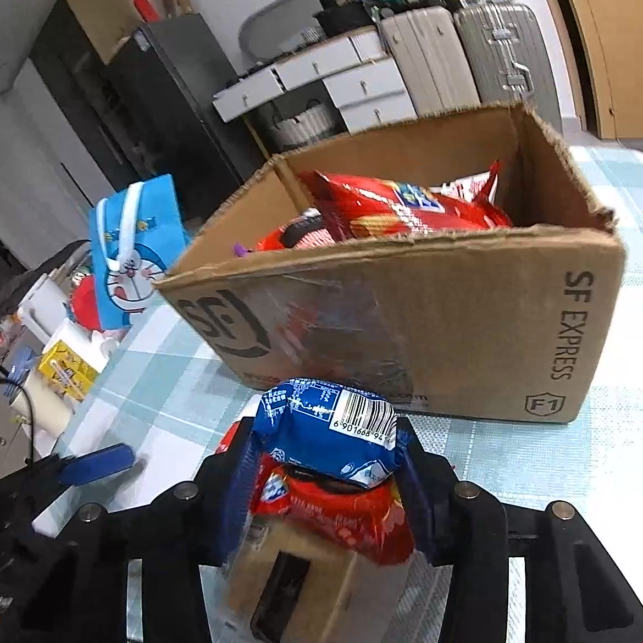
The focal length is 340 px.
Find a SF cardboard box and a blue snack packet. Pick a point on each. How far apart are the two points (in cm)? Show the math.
SF cardboard box: at (475, 324), depth ≈ 10.7 cm
Blue snack packet: at (337, 431), depth ≈ 11.6 cm
Offset across the image ≈ 6.0 cm
Depth offset = 11.6 - 10.7 = 0.9 cm
Straight-line distance = √(offset across the image² + depth offset²) = √(6.0² + 0.9²) = 6.1 cm
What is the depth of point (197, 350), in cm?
32.5
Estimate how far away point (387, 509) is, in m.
0.111
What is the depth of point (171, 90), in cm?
151.2
